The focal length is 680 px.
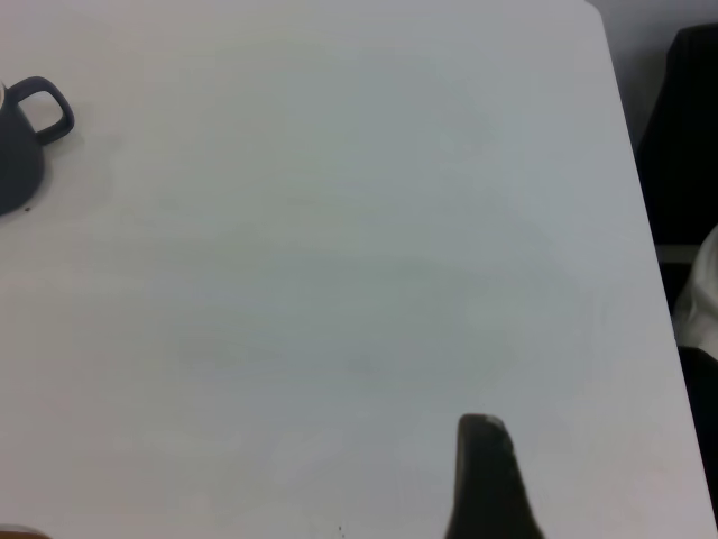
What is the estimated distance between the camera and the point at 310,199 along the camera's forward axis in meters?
0.567

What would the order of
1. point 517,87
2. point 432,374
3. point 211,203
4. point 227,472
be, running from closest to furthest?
point 227,472, point 432,374, point 211,203, point 517,87

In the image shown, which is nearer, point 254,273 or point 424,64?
point 254,273

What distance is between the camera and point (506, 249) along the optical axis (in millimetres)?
552

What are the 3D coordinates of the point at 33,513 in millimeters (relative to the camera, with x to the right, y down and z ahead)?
(-200, 150, 432)

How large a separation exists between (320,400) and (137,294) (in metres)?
0.160

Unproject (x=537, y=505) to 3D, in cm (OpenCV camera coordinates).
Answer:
(12.1, 15.1, 45.1)

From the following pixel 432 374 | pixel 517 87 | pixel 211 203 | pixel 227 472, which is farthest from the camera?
pixel 517 87

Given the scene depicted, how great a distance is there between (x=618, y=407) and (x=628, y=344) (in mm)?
52

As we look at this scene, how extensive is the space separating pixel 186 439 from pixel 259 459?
51mm

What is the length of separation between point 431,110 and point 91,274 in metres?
0.326

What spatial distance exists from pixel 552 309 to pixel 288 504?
0.244 meters

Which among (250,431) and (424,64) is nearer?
(250,431)

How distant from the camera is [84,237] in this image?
21.13 inches

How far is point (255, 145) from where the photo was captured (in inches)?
23.33

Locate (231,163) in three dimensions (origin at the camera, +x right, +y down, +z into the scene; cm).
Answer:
(-10.3, -9.5, 58.1)

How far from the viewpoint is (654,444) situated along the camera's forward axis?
47.6cm

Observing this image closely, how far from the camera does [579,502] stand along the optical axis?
0.454m

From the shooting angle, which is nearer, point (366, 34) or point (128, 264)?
point (128, 264)

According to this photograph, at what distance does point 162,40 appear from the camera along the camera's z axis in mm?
651

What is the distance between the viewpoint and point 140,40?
649mm

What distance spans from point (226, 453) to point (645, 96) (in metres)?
0.800

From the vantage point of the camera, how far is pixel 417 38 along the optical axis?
67.2cm
